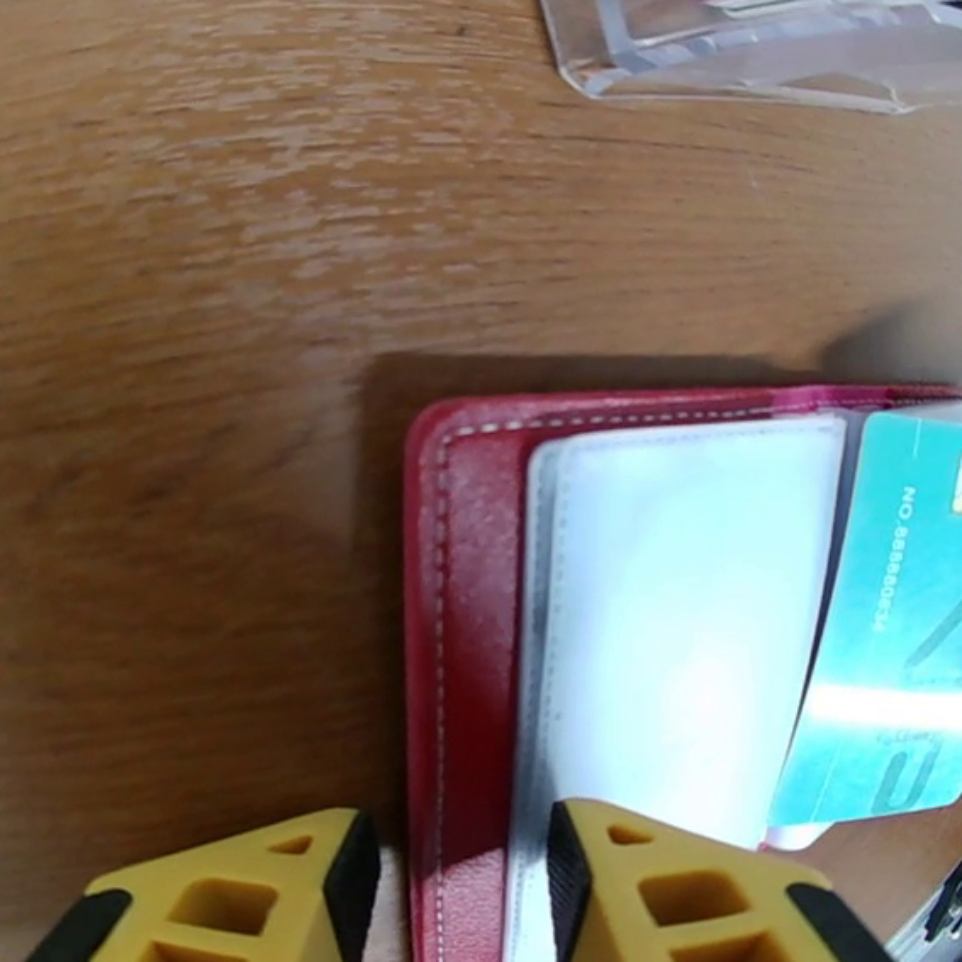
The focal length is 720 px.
**Find the displacement vector from the gripper fingertips to the teal credit card, in m, with components along the camera axes, x right, y up, z backward.**
0.074, 0.023, -0.011

